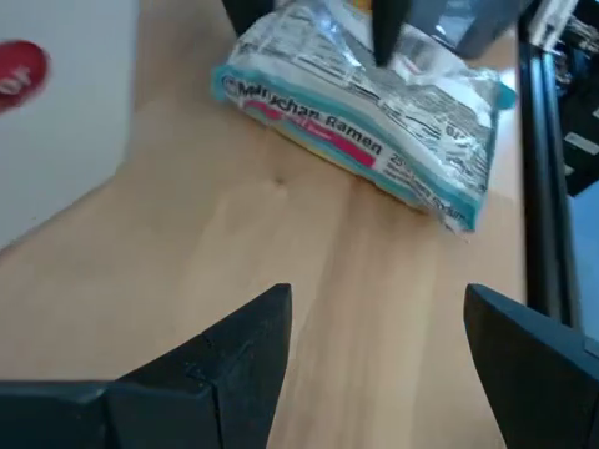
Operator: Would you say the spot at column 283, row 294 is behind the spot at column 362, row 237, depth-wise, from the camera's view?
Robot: no
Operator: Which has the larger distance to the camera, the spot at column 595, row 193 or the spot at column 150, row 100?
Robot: Of the spot at column 595, row 193 and the spot at column 150, row 100, the more remote from the camera is the spot at column 595, row 193.
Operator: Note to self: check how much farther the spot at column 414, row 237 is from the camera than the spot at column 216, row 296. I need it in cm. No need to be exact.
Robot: How much farther the spot at column 414, row 237 is than the spot at column 216, row 296 from the camera: 4 cm.
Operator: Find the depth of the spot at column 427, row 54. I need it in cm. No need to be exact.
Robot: From the lens, the spot at column 427, row 54 is about 20 cm away.
